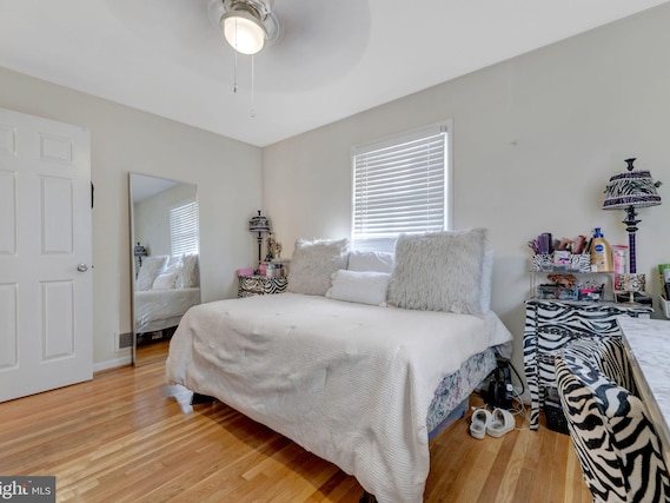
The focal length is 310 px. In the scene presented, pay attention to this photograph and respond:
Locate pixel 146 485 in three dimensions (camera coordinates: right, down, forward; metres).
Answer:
(-0.88, 1.11, 1.52)

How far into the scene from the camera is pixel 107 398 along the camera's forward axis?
8.01ft

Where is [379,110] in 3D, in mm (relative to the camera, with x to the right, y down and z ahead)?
(452, -1397, 3052)

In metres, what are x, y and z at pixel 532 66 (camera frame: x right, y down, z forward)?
(1.43, -1.33, 2.17)

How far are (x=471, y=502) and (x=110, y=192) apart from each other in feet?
12.0

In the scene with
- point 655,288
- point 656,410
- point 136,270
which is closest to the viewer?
point 656,410

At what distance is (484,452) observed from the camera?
5.44ft

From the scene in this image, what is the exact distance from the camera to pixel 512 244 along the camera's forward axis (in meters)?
2.25

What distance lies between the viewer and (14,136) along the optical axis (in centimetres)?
250

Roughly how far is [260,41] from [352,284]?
1.76 metres

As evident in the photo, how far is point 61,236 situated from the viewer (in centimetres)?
272

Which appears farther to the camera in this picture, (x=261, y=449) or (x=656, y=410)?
(x=261, y=449)

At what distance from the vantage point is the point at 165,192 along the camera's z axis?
3476mm

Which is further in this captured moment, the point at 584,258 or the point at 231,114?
the point at 231,114

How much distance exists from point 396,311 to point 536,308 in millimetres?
871

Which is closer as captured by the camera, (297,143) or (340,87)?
(340,87)

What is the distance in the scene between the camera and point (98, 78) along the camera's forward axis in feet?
8.79

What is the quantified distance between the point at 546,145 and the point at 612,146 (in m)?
0.36

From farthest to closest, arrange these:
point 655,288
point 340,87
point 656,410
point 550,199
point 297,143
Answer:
point 297,143 → point 340,87 → point 550,199 → point 655,288 → point 656,410

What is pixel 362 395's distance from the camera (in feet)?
4.42

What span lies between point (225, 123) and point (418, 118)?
83.7 inches

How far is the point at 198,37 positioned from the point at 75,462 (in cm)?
254

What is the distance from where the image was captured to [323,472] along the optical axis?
1.56 meters
